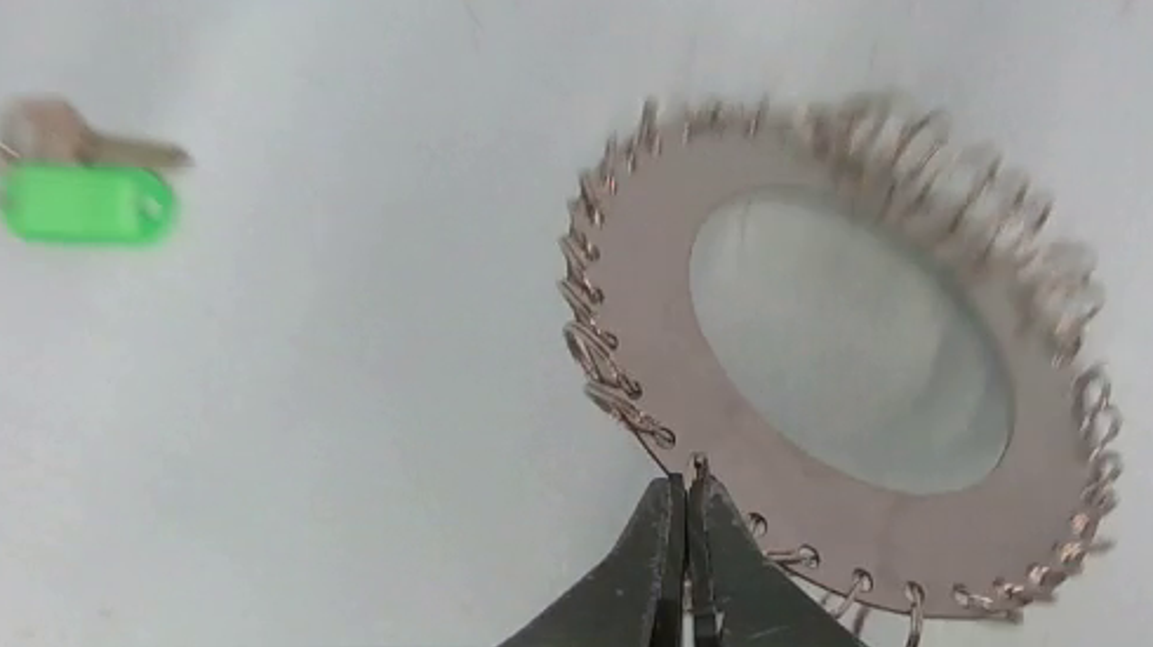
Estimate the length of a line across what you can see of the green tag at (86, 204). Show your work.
Real size ≈ 2.1 cm
Edge pixels: (85, 243), (88, 168)
Size in the image = √((88 - 85)² + (243 - 168)²) = 75 px
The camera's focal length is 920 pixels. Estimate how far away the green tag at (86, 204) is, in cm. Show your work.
Depth = focal length · real size / size in the image = 920 · 2.1 / 75 = 25.8 cm
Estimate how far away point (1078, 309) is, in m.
0.263
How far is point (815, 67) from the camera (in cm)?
26.6
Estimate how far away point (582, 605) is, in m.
0.094
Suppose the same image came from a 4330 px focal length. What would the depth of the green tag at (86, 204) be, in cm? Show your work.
Depth = focal length · real size / size in the image = 4330 · 2.1 / 75 = 121.2 cm
